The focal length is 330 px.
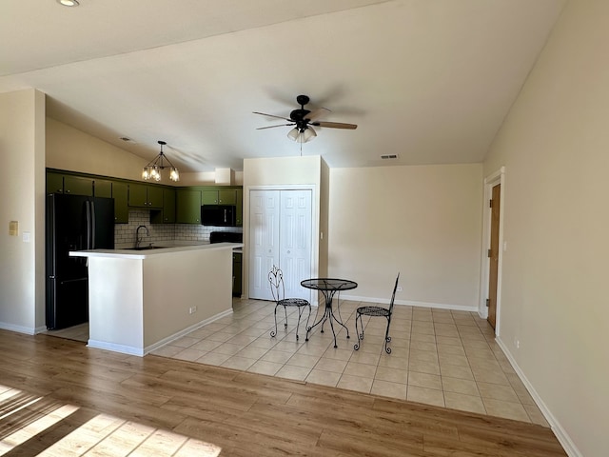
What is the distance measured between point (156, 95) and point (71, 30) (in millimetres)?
1129

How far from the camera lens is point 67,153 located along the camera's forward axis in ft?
17.2

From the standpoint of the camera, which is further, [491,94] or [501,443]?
[491,94]

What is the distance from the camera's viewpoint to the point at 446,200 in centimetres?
571

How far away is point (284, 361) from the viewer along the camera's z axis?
3.48 metres

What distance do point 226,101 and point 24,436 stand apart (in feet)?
12.1

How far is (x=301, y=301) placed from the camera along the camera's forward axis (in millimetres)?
4184

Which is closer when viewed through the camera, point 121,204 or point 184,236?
point 121,204

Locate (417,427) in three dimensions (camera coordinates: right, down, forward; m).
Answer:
(0.82, 1.44, 2.38)

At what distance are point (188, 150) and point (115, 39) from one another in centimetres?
277

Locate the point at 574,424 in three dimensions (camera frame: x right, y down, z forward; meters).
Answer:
(1.74, 1.26, 2.12)

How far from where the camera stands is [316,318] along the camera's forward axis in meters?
5.05

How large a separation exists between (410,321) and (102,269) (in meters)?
4.21

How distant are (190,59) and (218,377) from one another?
3227 millimetres

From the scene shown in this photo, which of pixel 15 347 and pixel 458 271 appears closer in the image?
pixel 15 347

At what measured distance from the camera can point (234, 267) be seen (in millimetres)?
6293

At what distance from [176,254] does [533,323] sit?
12.4ft

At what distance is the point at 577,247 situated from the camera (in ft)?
7.19

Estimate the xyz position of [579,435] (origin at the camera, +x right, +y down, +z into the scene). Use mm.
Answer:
(1708, 1283, 2037)

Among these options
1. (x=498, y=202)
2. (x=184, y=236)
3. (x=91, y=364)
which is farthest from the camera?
(x=184, y=236)

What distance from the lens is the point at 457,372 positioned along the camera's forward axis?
328 centimetres

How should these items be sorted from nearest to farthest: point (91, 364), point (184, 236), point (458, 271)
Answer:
1. point (91, 364)
2. point (458, 271)
3. point (184, 236)

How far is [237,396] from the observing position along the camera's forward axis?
109 inches
